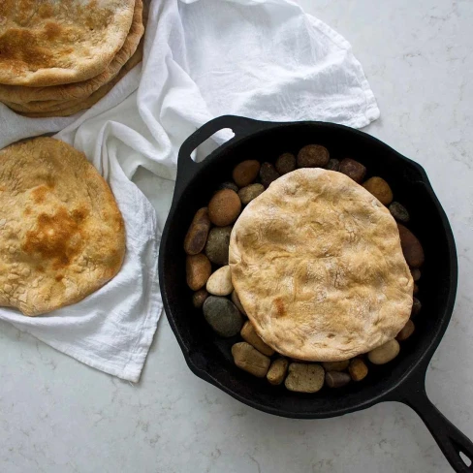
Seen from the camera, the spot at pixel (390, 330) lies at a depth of 84 cm.
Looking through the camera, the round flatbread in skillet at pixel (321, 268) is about 84 cm away.
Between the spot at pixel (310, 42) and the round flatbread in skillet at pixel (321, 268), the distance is 29 cm.
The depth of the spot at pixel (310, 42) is 96 cm.
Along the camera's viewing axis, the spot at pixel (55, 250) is 90 cm out.
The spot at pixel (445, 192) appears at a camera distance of 96 cm.
